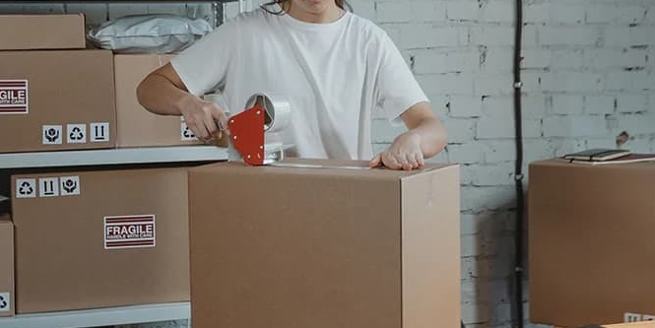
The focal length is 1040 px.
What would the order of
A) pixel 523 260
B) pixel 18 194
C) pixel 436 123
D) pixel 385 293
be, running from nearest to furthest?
pixel 385 293
pixel 436 123
pixel 18 194
pixel 523 260

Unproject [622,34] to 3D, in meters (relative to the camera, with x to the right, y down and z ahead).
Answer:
(1.06, -0.47, 3.73)

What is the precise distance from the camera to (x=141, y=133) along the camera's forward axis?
286 centimetres

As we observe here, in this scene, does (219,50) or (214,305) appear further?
(219,50)

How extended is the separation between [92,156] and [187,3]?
0.65 metres

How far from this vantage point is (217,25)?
3127 millimetres

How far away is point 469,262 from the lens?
3.61 meters

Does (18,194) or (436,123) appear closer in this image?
(436,123)

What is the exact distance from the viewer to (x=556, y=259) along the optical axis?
3.25 m

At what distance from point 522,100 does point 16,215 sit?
176 centimetres

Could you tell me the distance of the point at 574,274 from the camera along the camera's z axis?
3199 mm

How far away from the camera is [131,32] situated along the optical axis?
2.83 metres

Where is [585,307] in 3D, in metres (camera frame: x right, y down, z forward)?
(0.79, 0.44, 3.19)

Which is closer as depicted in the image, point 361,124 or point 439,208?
point 439,208

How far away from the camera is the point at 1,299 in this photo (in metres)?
2.77

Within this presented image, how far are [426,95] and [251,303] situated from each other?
1975mm

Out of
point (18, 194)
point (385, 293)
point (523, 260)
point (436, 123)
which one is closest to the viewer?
point (385, 293)

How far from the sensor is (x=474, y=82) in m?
3.56

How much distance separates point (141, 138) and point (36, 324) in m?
0.56

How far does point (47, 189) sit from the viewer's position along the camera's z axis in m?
2.79

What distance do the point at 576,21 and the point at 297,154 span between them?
1809mm

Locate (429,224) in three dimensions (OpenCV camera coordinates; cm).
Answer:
(16, 9, 163)

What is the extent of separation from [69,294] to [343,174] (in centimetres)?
146
